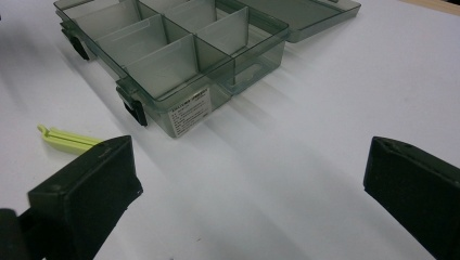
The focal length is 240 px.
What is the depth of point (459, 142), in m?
0.168
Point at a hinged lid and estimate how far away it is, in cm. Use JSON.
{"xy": [310, 15], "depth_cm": 28.2}
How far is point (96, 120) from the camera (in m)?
0.191
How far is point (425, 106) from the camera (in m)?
0.190
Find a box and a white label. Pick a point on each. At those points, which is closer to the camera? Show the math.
Box: at (186, 51), depth ≈ 19.5 cm
White label: at (187, 114), depth ≈ 16.8 cm
Depths: 16.8 < 19.5
Closer to the camera: white label
